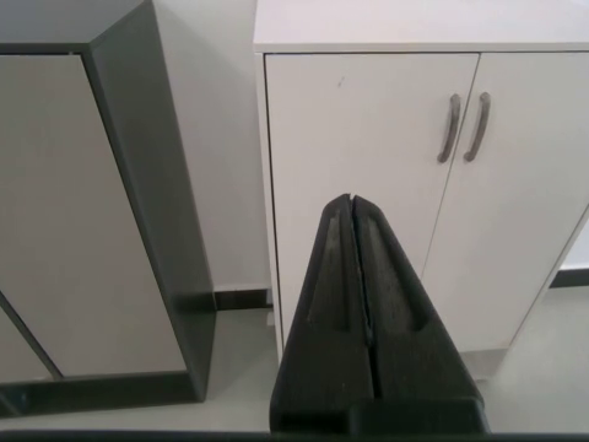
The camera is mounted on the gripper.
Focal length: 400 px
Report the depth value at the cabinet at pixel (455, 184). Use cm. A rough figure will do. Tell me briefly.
Along the camera's viewing axis, the cabinet at pixel (455, 184) is 52 cm out.
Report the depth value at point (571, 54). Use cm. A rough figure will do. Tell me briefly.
Along the camera's viewing axis, point (571, 54) is 42 cm out.
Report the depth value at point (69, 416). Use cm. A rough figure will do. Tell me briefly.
Along the camera's viewing axis, point (69, 416) is 82 cm out.
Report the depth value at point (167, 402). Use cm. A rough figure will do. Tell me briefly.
Along the camera's viewing axis, point (167, 402) is 83 cm out.
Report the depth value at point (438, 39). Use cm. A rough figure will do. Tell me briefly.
Along the camera's viewing axis, point (438, 39) is 42 cm out.
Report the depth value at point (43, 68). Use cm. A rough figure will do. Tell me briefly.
Along the camera's viewing axis, point (43, 68) is 42 cm out.
